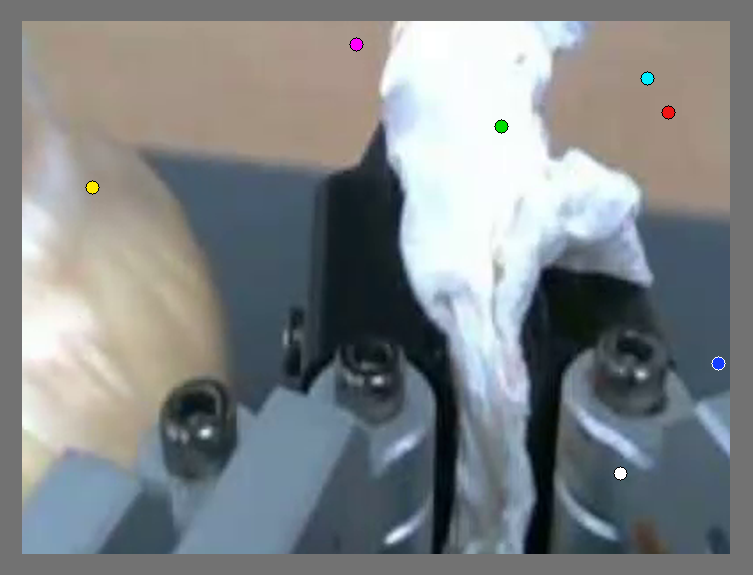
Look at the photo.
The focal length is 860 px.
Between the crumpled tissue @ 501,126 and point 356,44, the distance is 9 inches.
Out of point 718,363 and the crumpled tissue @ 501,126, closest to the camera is the crumpled tissue @ 501,126.
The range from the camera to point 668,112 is 12 inches.
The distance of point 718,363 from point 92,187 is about 6 inches.
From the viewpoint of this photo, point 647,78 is 12 inches away.
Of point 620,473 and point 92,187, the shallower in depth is point 620,473.
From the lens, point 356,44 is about 13 inches away.
